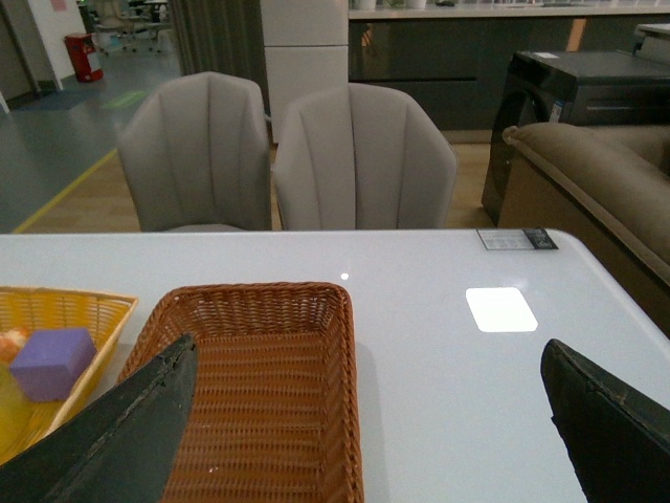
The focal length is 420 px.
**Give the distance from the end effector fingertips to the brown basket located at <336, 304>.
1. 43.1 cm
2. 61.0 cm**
1

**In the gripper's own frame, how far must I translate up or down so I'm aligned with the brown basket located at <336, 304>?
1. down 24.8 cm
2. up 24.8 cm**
1

